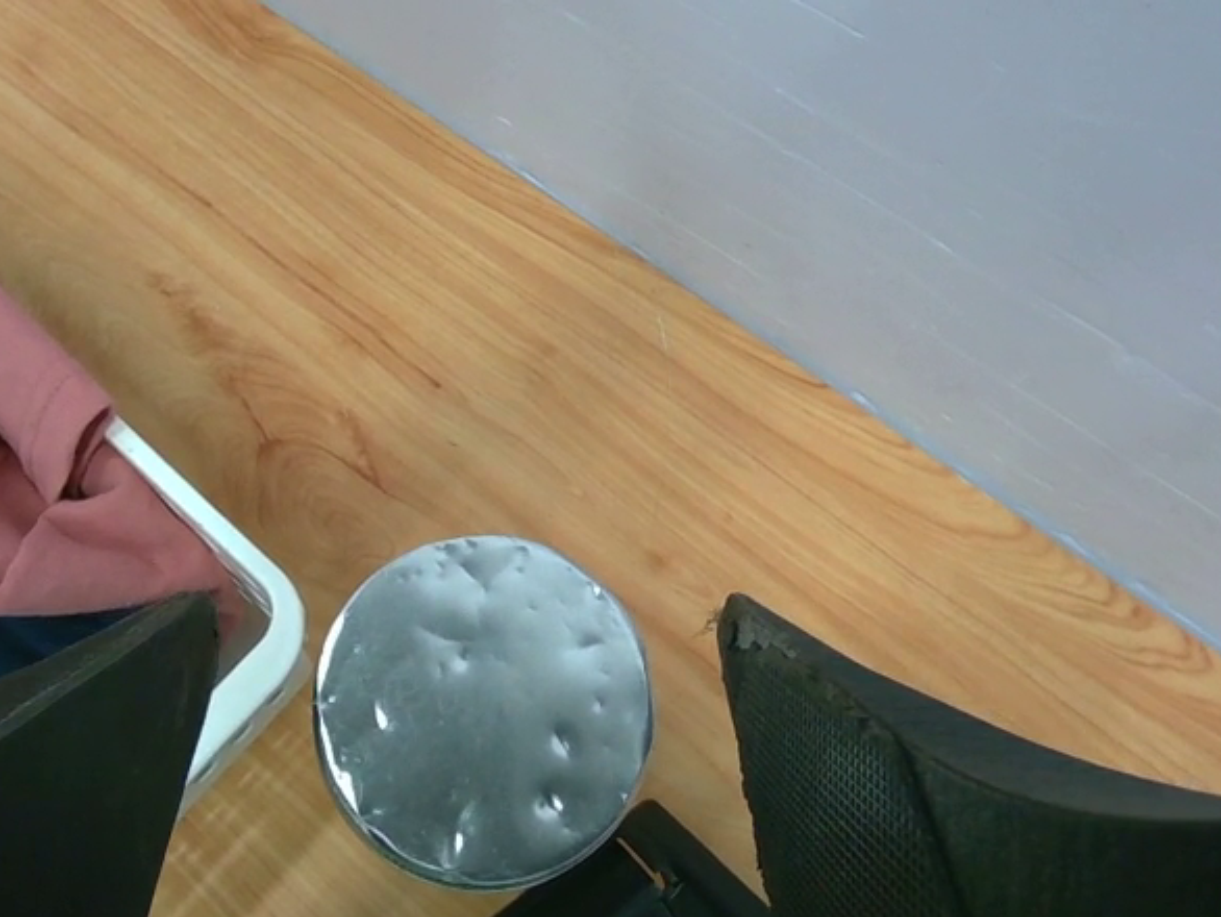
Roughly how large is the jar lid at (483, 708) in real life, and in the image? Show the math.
Physical size: about 5.6 cm
Endpoints: (483, 536), (483, 888)
Size in pixels = 888 - 536 = 352 px
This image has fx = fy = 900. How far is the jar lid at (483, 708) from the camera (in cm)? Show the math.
Distance from the camera = focal length * physical size / size in pixels = 900 * 5.6 / 352 = 14.3 cm
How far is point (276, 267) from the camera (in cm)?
35.1
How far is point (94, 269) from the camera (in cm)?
35.0
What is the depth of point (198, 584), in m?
0.24
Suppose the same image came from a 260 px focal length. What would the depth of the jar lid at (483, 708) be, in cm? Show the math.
Distance from the camera = focal length * physical size / size in pixels = 260 * 5.6 / 352 = 4.1 cm
